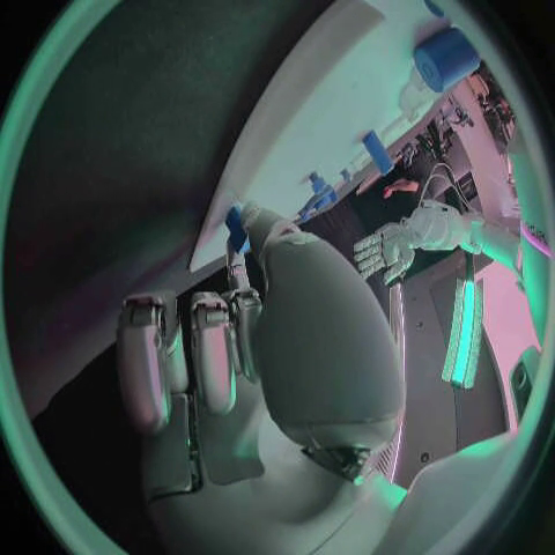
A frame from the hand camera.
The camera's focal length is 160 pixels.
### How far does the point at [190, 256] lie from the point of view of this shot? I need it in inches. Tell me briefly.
From where the picture was taken, the point at [190, 256] is about 6 in away.

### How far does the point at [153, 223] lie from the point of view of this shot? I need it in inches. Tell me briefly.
From where the picture was taken, the point at [153, 223] is about 3 in away.

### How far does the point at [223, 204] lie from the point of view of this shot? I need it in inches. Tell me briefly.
From where the picture was taken, the point at [223, 204] is about 4 in away.

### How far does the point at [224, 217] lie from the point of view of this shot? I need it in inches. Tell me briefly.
From where the picture was taken, the point at [224, 217] is about 5 in away.

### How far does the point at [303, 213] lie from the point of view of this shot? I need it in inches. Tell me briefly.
From where the picture was taken, the point at [303, 213] is about 12 in away.

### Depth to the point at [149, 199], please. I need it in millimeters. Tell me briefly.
The point at [149, 199] appears at a camera distance of 62 mm.

